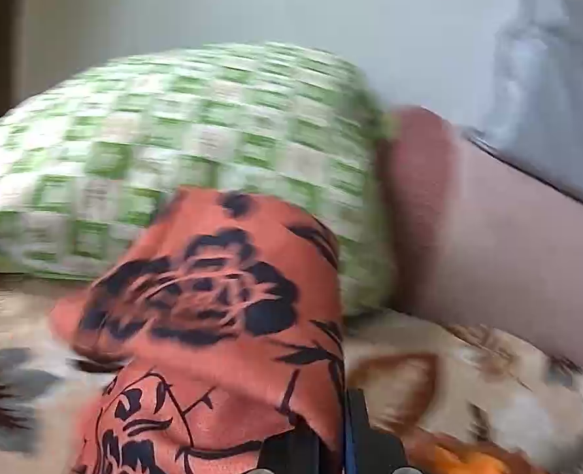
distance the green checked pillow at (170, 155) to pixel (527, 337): 52.1 cm
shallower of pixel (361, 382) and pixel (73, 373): Pixel (73, 373)
